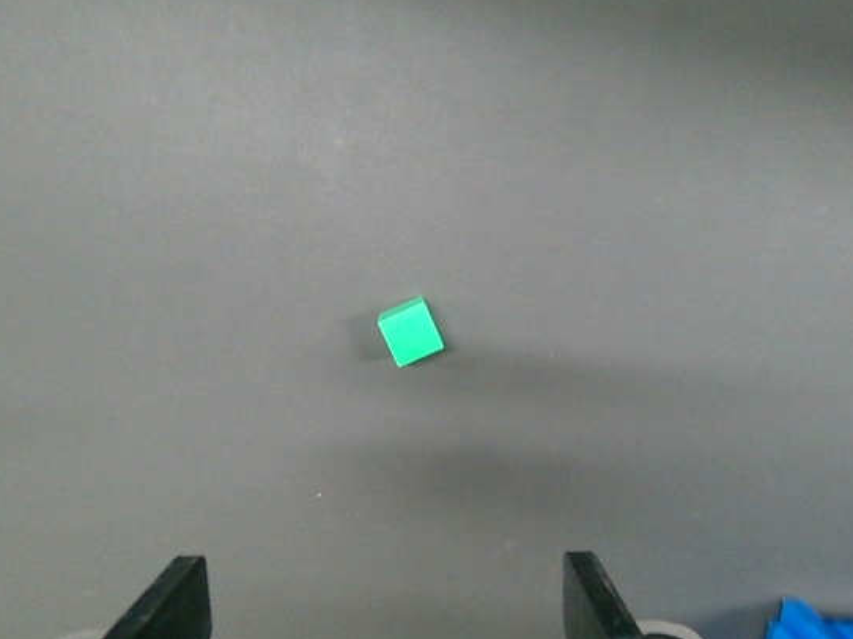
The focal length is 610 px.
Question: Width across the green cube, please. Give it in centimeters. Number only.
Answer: 3.6

